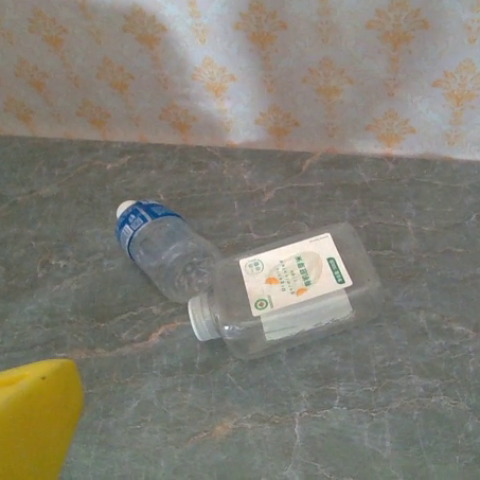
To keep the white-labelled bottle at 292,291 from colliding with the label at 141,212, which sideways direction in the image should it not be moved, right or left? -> Left
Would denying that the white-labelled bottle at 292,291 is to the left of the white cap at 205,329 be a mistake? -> No
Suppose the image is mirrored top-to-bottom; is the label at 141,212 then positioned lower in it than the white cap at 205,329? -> Yes
